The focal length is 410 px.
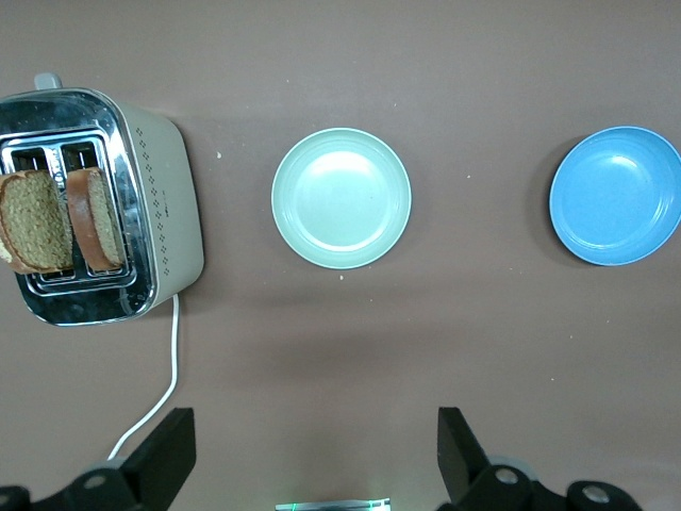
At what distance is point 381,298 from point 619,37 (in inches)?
19.64

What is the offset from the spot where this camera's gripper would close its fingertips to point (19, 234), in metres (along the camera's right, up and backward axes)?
(-0.310, 0.087, -0.238)

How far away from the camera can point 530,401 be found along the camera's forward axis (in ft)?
2.19

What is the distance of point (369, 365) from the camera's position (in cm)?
65.7

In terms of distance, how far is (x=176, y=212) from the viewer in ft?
1.71

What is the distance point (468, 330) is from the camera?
0.65 metres

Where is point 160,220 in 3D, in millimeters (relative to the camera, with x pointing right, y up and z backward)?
(-212, 45, -472)

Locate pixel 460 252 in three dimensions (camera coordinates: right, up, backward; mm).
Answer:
(176, 11, -626)

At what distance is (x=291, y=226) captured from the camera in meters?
0.60

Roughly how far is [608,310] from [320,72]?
56.7cm

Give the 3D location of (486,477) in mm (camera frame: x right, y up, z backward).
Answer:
(37, -56, -105)

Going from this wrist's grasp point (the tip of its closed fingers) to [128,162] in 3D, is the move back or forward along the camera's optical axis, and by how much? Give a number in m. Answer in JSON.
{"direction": "forward", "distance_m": 0.261}

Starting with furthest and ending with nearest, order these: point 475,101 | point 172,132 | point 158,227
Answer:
point 475,101, point 172,132, point 158,227

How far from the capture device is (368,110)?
589 millimetres

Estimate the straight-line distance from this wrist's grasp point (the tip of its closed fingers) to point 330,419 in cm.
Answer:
54.7

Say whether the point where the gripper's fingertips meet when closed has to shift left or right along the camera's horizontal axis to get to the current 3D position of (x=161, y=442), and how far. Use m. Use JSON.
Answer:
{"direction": "left", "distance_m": 0.045}

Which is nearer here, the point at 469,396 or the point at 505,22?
the point at 505,22

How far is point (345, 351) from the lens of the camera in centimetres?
65.3

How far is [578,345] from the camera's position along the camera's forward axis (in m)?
0.65

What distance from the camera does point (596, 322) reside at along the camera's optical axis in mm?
644

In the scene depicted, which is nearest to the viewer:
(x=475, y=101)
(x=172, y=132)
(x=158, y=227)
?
(x=158, y=227)

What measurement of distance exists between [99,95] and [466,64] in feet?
1.53

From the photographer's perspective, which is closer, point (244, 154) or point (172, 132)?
point (172, 132)

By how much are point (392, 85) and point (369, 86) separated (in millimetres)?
32

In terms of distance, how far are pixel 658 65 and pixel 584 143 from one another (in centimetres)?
15.1

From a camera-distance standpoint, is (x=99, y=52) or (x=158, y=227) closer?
(x=158, y=227)

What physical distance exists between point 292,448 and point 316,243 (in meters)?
0.35
